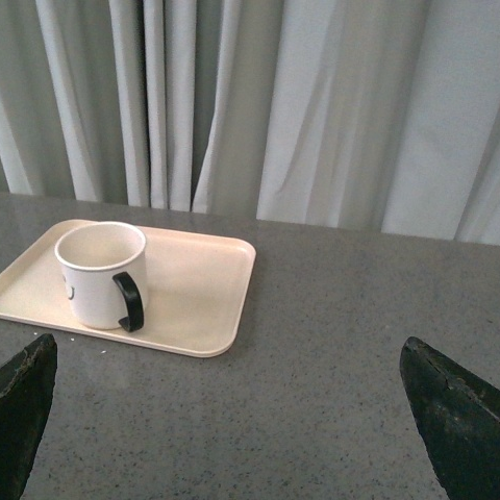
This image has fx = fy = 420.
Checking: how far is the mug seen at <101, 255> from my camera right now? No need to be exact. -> 19 inches.
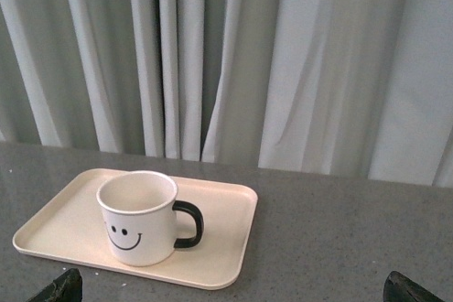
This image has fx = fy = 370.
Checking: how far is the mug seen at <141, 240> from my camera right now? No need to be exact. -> 16 inches.
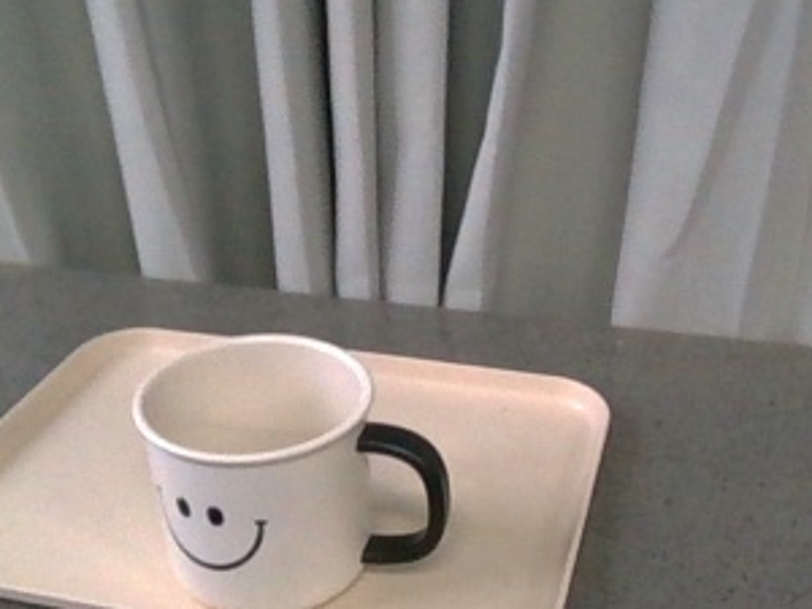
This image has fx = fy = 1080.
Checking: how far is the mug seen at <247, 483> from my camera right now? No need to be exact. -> 16 inches.
